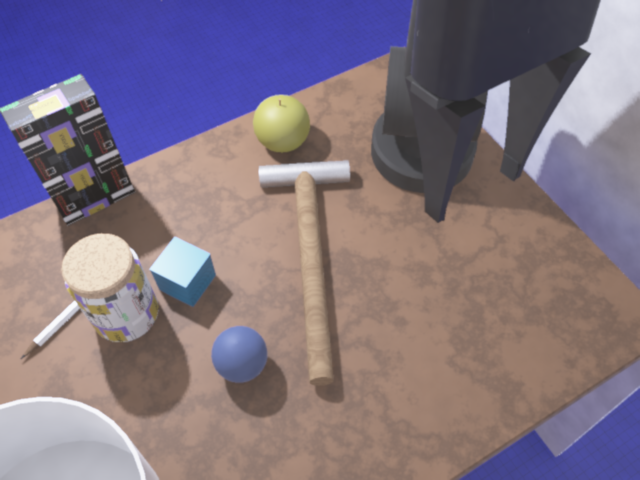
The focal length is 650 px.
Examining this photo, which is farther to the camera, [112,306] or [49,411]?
[112,306]

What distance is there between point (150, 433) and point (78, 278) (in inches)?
6.72

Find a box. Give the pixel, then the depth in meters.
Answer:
[70,148], 0.700 meters

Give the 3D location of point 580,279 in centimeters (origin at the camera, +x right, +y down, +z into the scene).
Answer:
(29.5, 4.5, 74.2)

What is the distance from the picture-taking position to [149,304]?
0.685 m

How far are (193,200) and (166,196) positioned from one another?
35mm

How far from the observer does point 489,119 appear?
37.76 inches

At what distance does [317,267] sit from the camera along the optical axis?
0.725m

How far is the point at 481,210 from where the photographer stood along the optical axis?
794 millimetres

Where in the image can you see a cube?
[183,271]

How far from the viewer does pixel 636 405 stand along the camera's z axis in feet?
4.307

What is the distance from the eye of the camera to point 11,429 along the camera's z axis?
1.913 ft

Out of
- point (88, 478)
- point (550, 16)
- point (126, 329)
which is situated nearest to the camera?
point (550, 16)

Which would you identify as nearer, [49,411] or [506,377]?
[49,411]

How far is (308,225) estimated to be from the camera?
753mm

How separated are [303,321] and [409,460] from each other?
0.597 ft

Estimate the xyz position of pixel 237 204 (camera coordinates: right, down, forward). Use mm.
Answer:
(-101, -43, 801)

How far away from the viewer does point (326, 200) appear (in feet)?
2.635

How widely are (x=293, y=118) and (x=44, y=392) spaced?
413 millimetres
